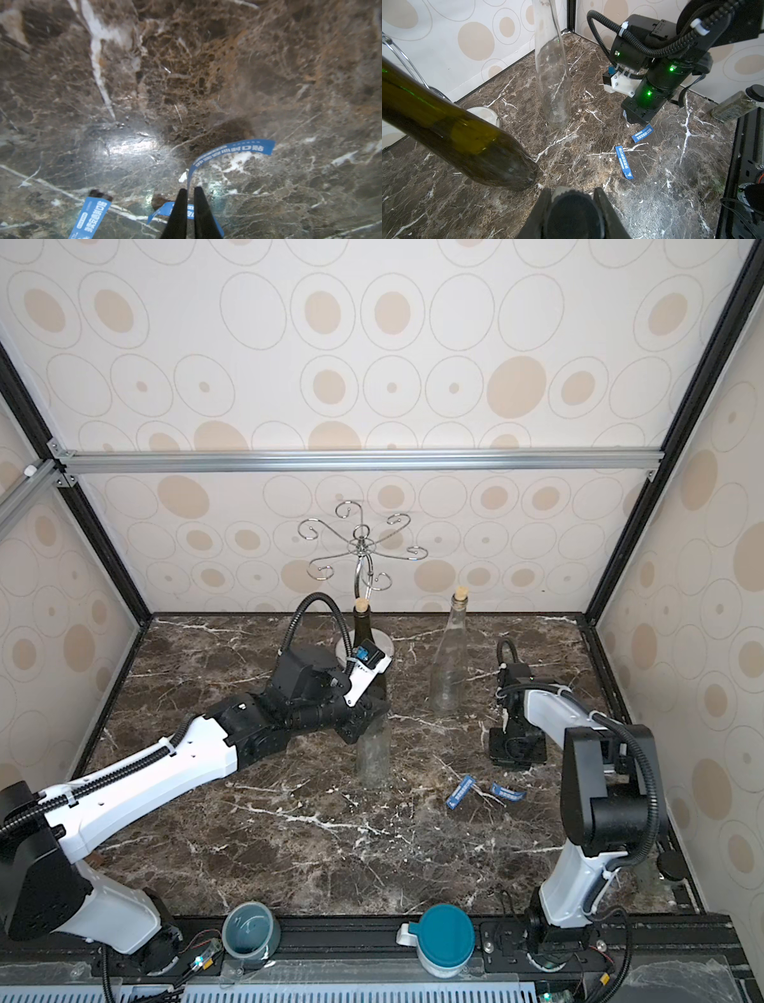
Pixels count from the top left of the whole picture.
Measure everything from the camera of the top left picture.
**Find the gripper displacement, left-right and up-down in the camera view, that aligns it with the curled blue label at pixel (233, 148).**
right: 3.2cm; up: 2.3cm

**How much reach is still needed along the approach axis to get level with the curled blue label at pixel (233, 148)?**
2.0cm

